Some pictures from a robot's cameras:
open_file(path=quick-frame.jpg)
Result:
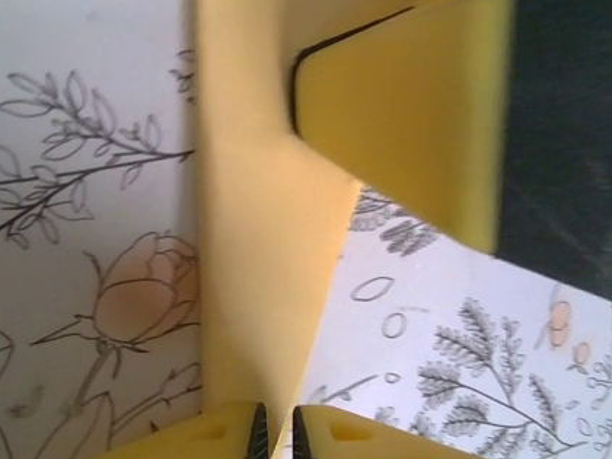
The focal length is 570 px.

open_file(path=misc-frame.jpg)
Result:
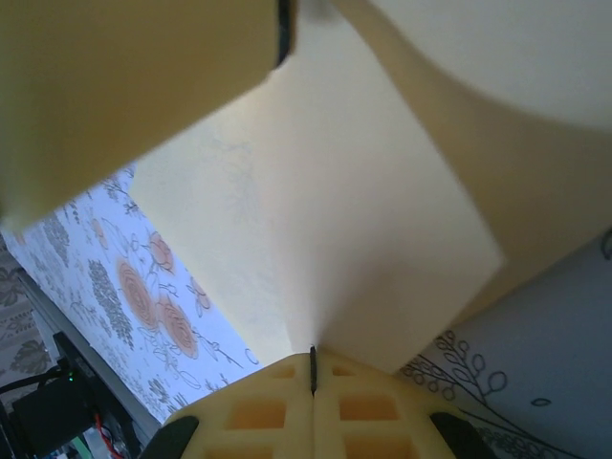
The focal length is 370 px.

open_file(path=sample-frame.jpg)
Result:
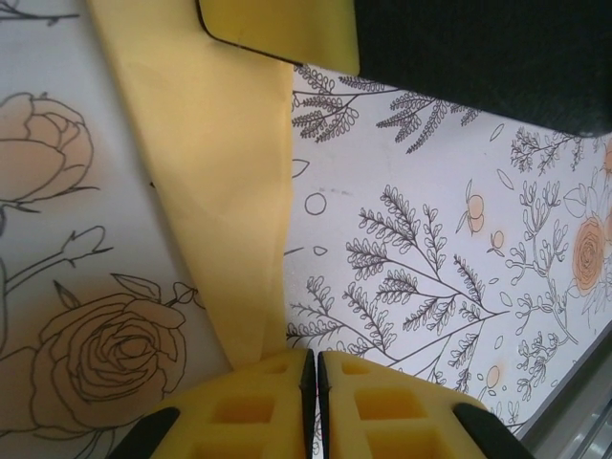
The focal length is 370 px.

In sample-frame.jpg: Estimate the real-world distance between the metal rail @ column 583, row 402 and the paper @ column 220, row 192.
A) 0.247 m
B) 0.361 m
A

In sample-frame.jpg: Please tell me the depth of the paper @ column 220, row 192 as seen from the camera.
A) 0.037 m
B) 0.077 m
B

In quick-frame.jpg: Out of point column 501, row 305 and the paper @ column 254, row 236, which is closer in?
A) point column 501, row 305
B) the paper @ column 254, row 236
B

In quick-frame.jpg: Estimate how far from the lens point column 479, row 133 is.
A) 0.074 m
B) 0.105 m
A

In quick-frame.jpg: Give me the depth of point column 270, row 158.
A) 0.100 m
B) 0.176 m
A

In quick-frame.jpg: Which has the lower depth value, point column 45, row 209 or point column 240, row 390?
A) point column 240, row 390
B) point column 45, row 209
B

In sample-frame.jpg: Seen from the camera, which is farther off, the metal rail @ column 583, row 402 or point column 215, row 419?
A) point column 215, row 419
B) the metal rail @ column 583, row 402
B

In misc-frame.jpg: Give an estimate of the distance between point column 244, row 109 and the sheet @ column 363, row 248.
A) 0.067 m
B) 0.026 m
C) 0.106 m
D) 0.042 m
D

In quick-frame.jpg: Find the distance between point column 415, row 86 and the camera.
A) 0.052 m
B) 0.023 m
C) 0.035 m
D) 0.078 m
D

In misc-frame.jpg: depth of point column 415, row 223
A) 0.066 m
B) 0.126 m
A

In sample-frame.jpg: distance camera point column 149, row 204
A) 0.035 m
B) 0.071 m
B

